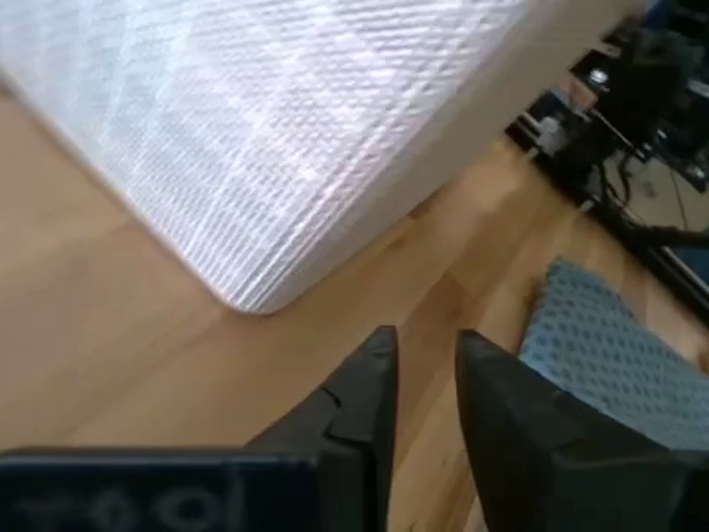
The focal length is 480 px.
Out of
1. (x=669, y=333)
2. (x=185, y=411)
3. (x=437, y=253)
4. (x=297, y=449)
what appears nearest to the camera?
(x=297, y=449)

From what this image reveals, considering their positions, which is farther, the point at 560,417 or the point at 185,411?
the point at 185,411

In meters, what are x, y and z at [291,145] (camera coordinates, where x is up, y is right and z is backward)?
(0.043, -0.022, -0.173)

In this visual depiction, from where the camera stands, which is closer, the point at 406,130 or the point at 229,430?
the point at 406,130

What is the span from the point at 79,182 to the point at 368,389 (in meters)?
0.22

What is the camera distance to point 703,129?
47.2 centimetres

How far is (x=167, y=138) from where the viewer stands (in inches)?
8.03

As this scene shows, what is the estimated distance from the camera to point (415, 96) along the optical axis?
144 millimetres

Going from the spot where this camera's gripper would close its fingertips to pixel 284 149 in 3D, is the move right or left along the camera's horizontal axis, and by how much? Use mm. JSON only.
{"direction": "left", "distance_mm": 43}

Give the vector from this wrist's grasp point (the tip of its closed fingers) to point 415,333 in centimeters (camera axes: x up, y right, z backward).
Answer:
(-2.2, 2.1, -18.9)

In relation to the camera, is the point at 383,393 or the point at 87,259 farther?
the point at 87,259

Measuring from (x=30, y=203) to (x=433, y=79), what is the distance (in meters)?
0.19

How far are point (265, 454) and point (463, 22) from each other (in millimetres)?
127

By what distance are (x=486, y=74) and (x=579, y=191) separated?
601mm

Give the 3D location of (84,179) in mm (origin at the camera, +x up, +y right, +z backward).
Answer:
(42, -131, -243)

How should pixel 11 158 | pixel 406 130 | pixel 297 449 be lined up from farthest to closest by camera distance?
pixel 11 158 > pixel 406 130 > pixel 297 449

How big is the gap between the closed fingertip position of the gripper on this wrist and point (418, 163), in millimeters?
88

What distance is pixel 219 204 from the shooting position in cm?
20.8

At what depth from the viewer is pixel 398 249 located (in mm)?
345

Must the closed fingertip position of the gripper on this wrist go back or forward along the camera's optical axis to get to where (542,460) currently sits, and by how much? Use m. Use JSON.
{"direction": "back", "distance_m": 0.049}

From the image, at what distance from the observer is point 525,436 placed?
6.5cm

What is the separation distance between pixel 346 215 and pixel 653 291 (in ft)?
1.83

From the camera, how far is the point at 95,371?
7.47 inches

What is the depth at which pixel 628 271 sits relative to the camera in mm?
578

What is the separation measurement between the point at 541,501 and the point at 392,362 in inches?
1.32

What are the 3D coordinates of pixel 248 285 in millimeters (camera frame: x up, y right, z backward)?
(-9, -49, -226)

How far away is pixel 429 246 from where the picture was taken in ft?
1.21
